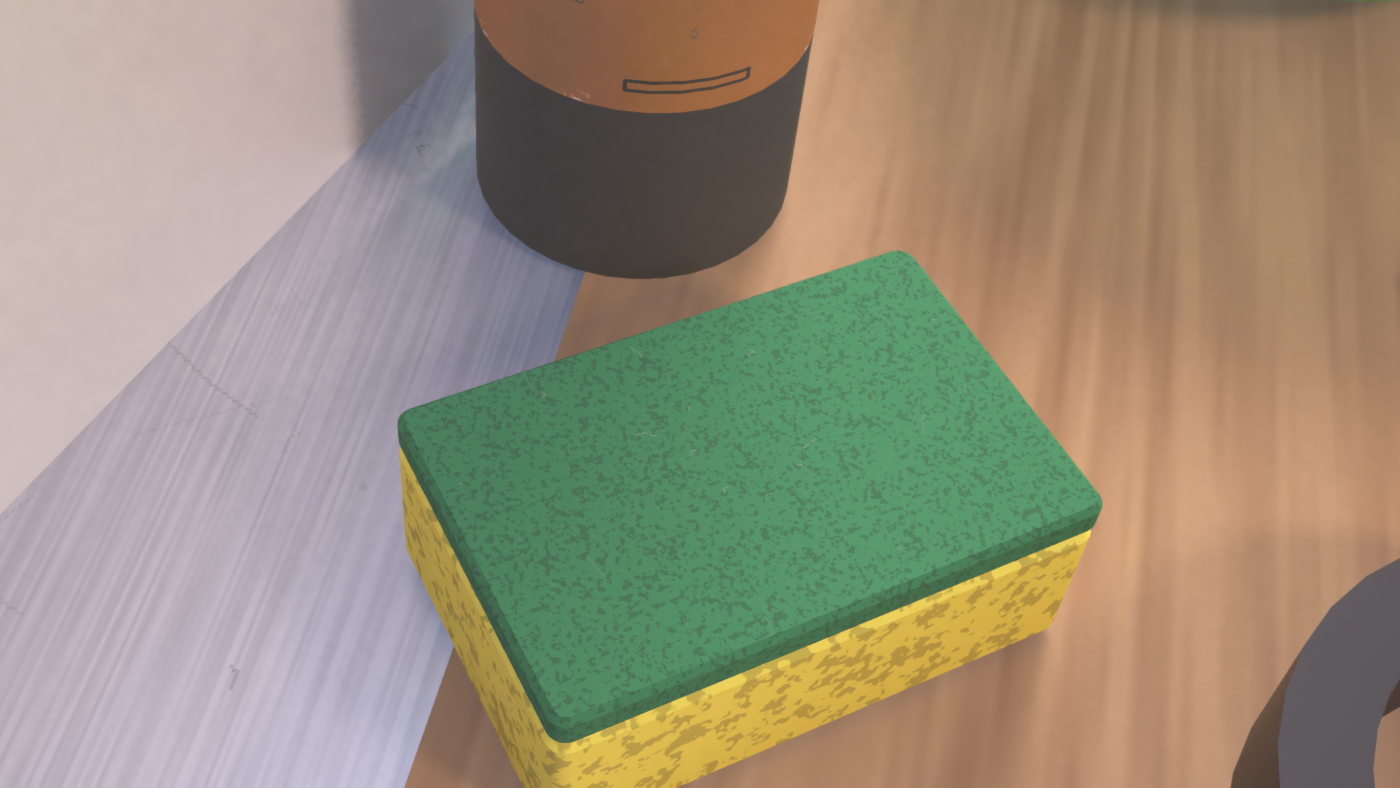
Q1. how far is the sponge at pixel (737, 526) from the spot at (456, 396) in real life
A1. 0.046 m

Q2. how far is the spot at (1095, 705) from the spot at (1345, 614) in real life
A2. 0.040 m

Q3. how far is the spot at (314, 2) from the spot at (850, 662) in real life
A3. 0.147 m

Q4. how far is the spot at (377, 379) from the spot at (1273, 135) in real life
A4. 0.189 m

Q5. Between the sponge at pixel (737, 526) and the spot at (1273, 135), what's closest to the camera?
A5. the sponge at pixel (737, 526)

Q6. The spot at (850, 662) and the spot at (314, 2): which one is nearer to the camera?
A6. the spot at (850, 662)

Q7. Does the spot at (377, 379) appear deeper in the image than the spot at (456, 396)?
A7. yes

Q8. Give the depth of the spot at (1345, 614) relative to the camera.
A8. 0.265 m

